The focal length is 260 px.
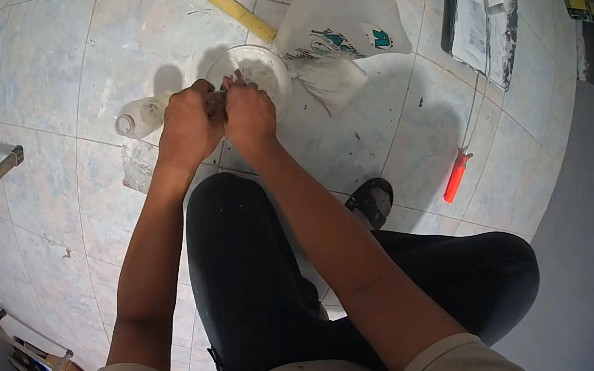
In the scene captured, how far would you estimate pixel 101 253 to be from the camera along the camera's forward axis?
62.1 centimetres

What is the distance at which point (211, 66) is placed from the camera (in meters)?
0.485

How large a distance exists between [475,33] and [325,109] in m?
0.505

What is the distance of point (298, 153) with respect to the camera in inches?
23.51

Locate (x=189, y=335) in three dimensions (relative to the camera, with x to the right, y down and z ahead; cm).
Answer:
(-38.0, 56.8, 80.3)

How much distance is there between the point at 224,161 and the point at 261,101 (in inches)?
9.07

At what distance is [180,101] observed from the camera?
30.3 centimetres

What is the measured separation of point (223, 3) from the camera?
425 mm

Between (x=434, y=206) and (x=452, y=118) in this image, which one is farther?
(x=434, y=206)

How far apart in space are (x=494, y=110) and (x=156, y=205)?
919 millimetres

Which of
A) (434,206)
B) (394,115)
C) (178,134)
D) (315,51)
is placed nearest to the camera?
(178,134)

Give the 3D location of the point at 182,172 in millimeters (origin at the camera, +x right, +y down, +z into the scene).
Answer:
(-139, -16, 299)

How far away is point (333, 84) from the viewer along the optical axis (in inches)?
20.07

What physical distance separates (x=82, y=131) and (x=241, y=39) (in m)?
0.455

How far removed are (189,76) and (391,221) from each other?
0.633m

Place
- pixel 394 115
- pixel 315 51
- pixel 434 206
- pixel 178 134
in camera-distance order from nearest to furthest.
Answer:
pixel 178 134 < pixel 315 51 < pixel 394 115 < pixel 434 206

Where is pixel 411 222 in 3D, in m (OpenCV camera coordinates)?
(0.344, 0.108, 0.721)

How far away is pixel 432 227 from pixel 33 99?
1233 millimetres

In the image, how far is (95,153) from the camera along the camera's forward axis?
50.7 centimetres

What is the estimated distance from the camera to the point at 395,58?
0.533m

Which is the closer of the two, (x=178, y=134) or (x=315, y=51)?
(x=178, y=134)

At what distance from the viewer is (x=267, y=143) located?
379 millimetres
